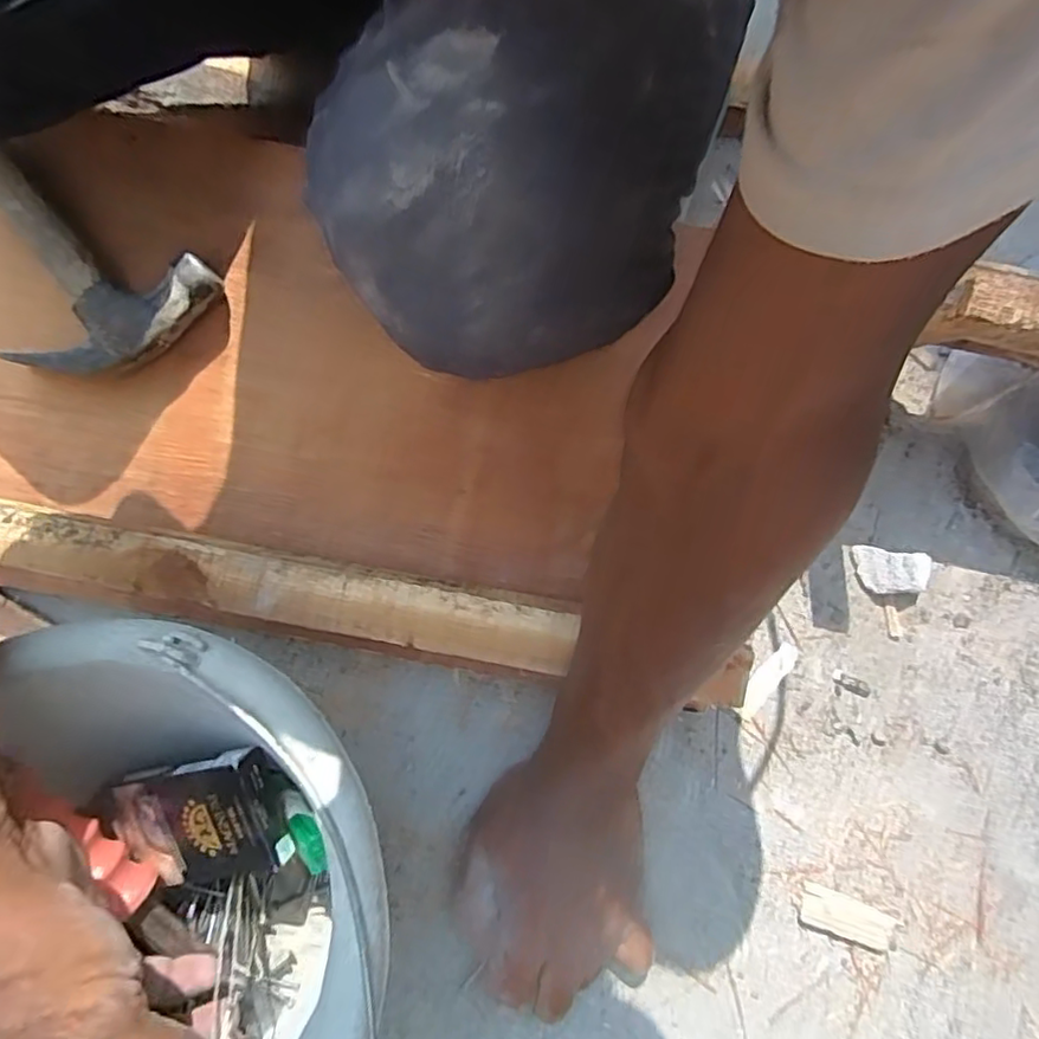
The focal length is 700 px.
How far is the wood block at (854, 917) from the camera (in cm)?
43.1
